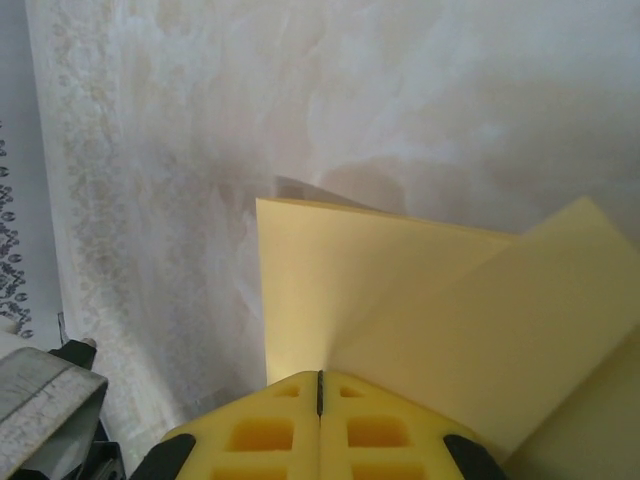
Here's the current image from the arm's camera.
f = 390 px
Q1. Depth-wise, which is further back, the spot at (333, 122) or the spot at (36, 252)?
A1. the spot at (36, 252)

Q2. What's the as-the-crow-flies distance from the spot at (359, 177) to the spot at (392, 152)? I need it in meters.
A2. around 0.010 m

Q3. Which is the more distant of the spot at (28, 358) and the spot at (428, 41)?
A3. the spot at (28, 358)

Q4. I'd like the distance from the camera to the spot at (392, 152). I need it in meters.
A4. around 0.075 m

